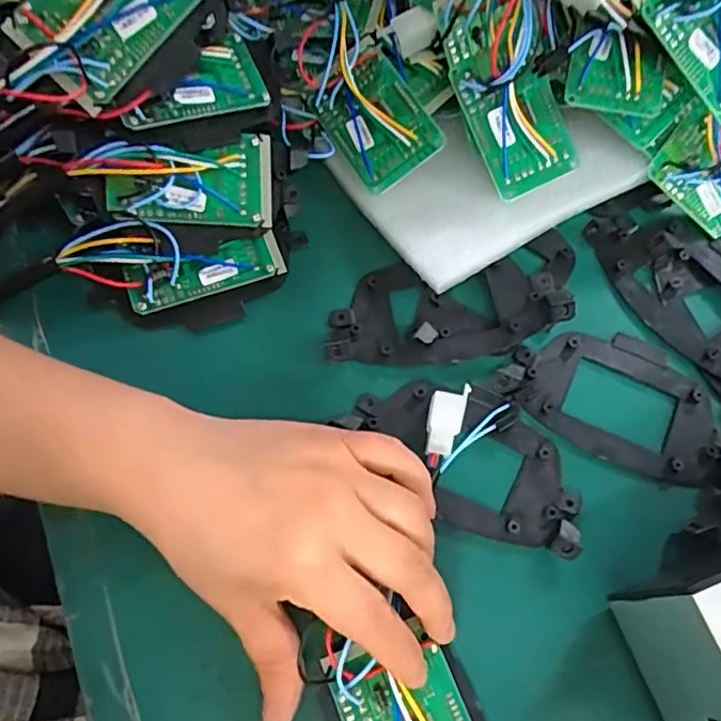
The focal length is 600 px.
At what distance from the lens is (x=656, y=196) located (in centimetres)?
36.0

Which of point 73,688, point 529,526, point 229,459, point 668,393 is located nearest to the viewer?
point 229,459

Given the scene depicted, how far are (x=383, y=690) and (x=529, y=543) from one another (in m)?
0.093

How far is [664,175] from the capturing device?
1.107 feet

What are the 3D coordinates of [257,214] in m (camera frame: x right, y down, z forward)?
(-0.054, -0.077, 0.327)

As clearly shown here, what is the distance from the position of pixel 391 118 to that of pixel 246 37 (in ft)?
0.315

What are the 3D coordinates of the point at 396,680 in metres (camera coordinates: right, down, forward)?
(0.015, 0.132, 0.239)

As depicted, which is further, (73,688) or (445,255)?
(73,688)

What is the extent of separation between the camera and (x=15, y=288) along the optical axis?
0.320 metres

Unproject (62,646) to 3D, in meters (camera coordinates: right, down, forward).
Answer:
(-0.184, 0.177, 0.368)

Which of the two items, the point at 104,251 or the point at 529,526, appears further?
the point at 104,251

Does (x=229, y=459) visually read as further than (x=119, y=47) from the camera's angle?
No

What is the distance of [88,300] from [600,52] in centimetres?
29.5

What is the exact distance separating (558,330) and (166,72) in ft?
0.789

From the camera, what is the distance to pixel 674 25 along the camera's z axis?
0.302 metres

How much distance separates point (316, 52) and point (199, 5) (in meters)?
0.091

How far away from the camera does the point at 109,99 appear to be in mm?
304

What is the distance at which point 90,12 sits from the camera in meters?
0.285

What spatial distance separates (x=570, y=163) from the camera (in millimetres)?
332

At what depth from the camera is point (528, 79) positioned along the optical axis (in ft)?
1.058

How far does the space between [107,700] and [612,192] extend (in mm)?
351

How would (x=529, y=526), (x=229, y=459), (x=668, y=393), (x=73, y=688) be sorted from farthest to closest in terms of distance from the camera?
(x=73, y=688) > (x=668, y=393) > (x=529, y=526) > (x=229, y=459)

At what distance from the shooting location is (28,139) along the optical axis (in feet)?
1.053
